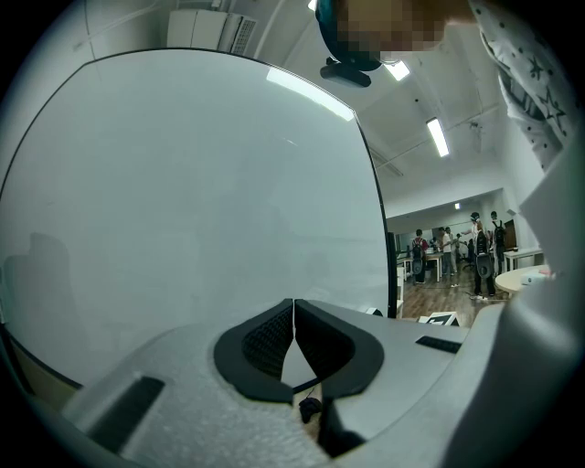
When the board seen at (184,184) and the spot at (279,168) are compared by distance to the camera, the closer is the board seen at (184,184).
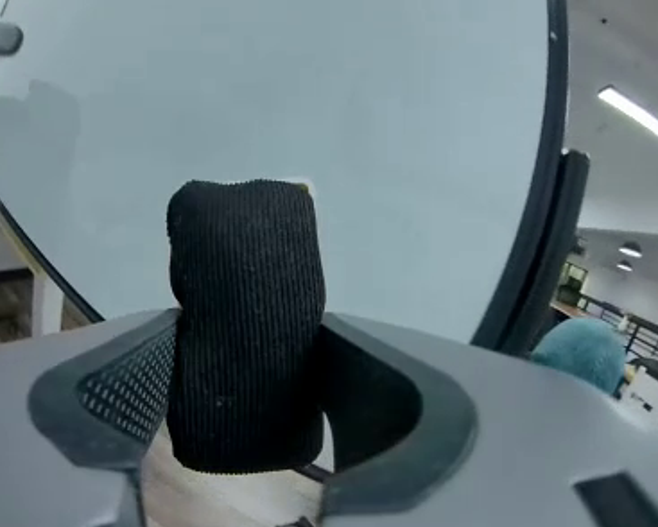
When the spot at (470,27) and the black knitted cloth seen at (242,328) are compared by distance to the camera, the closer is the black knitted cloth seen at (242,328).
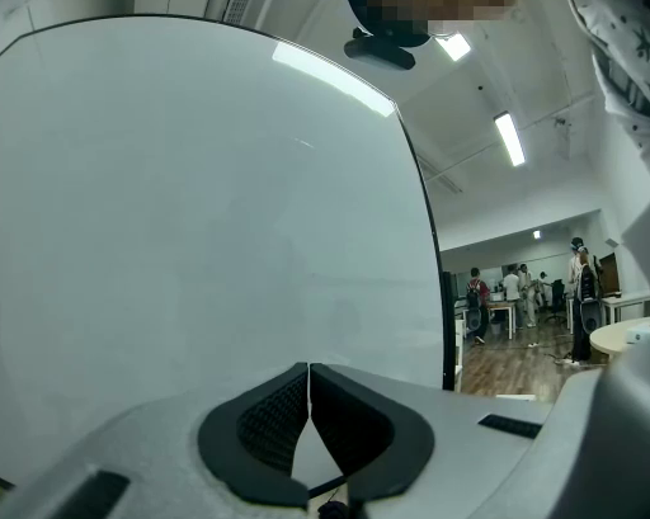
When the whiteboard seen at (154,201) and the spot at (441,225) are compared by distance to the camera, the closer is the whiteboard seen at (154,201).
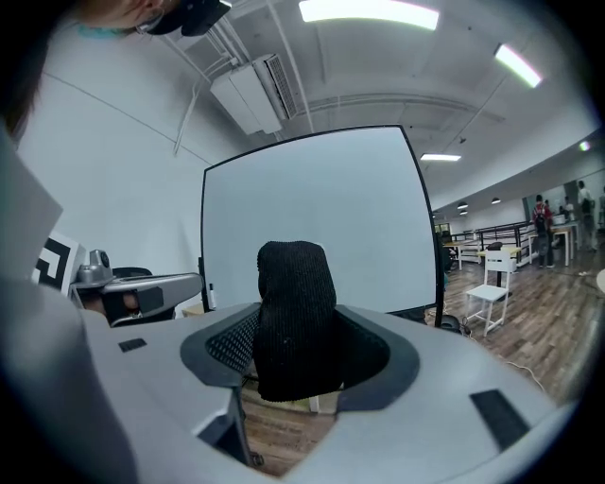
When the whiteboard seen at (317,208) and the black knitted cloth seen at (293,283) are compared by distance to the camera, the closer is the black knitted cloth.
